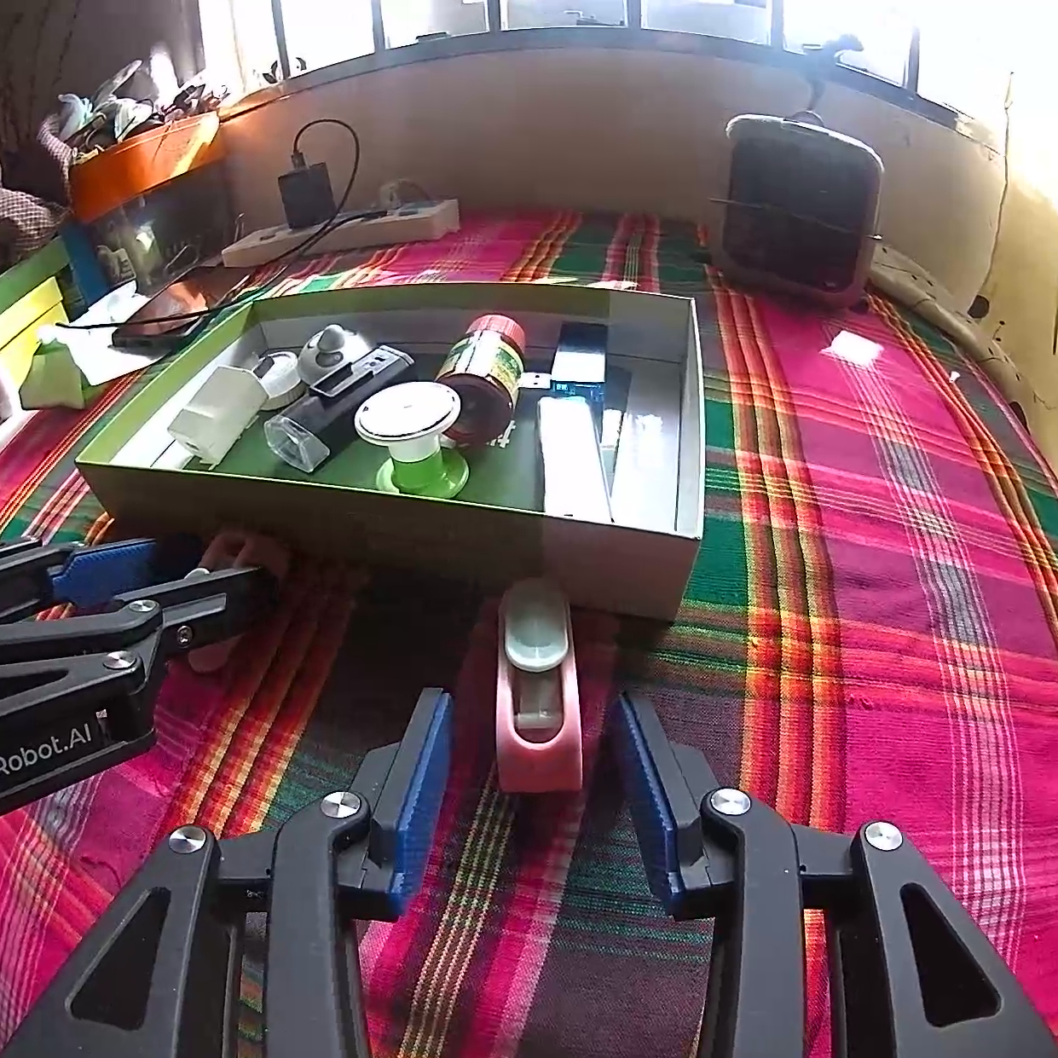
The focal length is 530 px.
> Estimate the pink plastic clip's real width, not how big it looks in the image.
17 millimetres
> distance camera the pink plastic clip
109 millimetres
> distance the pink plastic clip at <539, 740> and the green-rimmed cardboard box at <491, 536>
52 millimetres
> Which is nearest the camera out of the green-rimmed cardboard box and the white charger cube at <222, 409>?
the green-rimmed cardboard box
